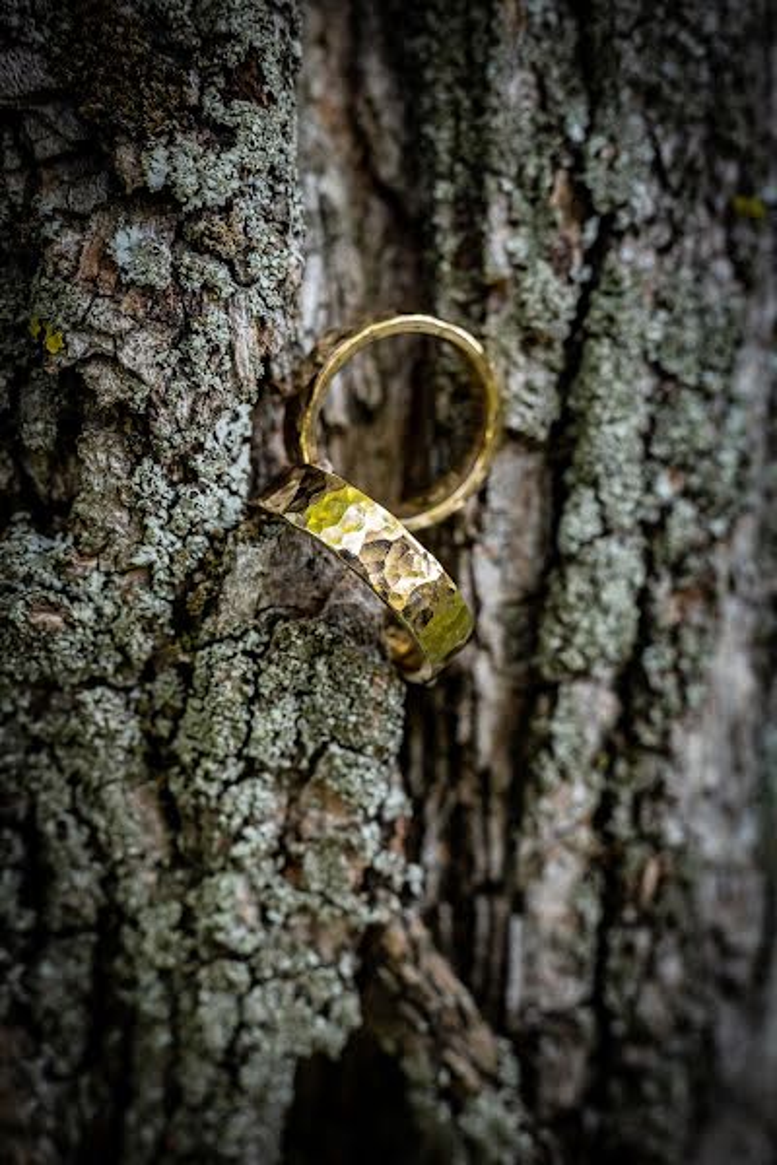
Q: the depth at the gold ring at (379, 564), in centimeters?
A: That's 10.5 centimeters.
